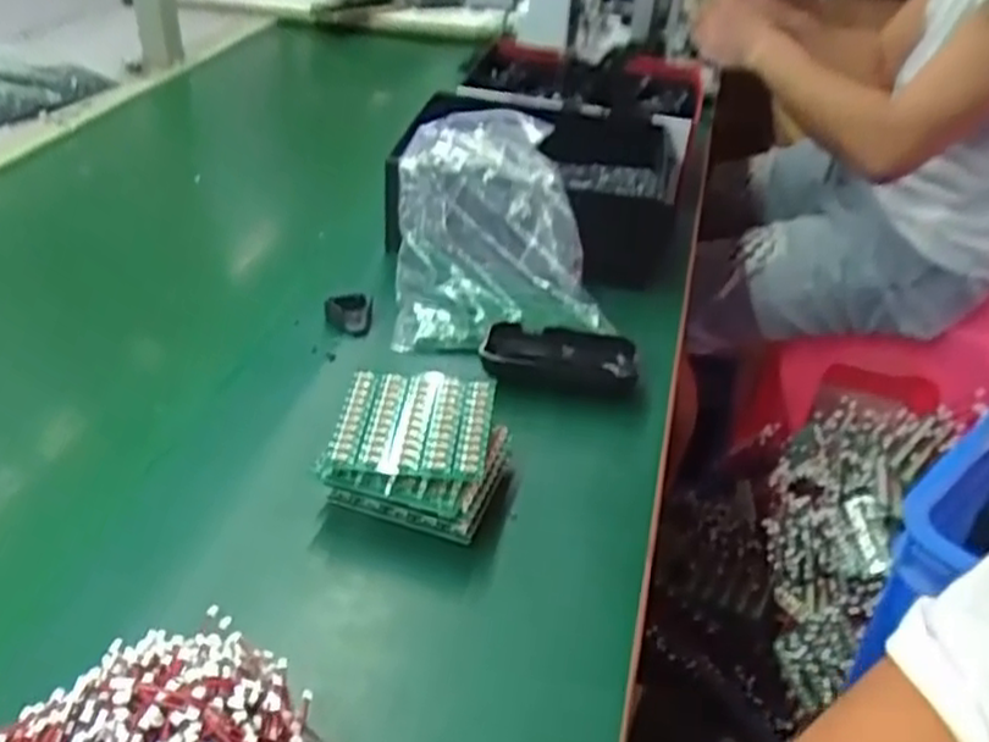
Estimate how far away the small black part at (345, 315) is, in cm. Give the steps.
Edge pixels: (324, 313), (372, 313)
Real size ≈ 3.7 cm
Size in pixels = 372 - 324 = 48 px
Focal length ≈ 850 px
Distance = focal length × real size / size in pixels = 850 × 3.7 / 48 = 65.5 cm
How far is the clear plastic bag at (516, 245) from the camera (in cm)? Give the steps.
Edge pixels: (472, 110), (472, 351)
Real size ≈ 18.7 cm
Size in pixels = 351 - 110 = 241 px
Distance = focal length × real size / size in pixels = 850 × 18.7 / 241 = 66.0 cm
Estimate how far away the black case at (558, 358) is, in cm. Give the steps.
Edge pixels: (478, 349), (638, 374)
Real size ≈ 11.7 cm
Size in pixels = √((638 - 478)² + (374 - 349)²) = 162 px
Distance = focal length × real size / size in pixels = 850 × 11.7 / 162 = 61.4 cm
